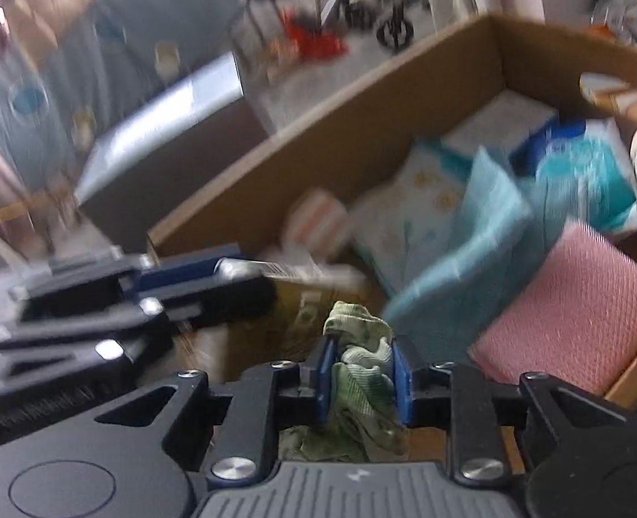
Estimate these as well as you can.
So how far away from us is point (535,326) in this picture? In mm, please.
244 mm.
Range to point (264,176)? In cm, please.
33 cm.
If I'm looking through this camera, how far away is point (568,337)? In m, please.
0.23 m.
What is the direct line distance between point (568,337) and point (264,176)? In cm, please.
25 cm.
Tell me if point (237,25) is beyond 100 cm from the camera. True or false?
True.
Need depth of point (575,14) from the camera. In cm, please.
123 cm.
